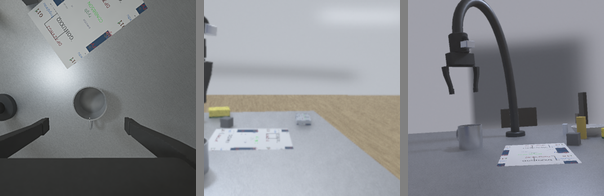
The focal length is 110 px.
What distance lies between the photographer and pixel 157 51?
338 millimetres

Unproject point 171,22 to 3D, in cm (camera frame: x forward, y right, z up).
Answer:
(33.0, 21.4, 22.0)

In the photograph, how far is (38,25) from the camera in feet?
1.102

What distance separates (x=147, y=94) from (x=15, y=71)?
430mm

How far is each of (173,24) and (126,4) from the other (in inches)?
5.88

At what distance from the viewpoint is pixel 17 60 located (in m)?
0.347

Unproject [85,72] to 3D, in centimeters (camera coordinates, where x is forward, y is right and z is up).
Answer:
(34.7, -4.2, 8.1)

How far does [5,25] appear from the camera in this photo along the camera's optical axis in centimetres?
33.8

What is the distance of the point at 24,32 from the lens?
0.339 meters

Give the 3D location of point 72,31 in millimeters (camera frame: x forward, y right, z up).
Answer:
(336, -78, 205)

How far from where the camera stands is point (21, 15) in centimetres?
33.4

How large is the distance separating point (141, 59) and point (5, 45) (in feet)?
1.420

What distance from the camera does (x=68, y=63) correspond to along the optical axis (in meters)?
0.345

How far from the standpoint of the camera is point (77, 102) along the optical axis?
0.319m

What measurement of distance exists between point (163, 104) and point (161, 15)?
26.2 cm

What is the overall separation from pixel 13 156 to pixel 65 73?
34.8cm

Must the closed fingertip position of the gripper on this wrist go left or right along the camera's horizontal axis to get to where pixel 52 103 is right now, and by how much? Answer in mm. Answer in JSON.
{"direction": "left", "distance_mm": 134}

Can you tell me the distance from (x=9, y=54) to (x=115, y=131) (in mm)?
426

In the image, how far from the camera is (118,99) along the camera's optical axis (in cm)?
35.3

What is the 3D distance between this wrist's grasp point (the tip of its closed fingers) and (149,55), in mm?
300

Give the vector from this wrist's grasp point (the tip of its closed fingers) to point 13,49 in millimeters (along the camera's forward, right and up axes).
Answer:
(187, -257, 194)
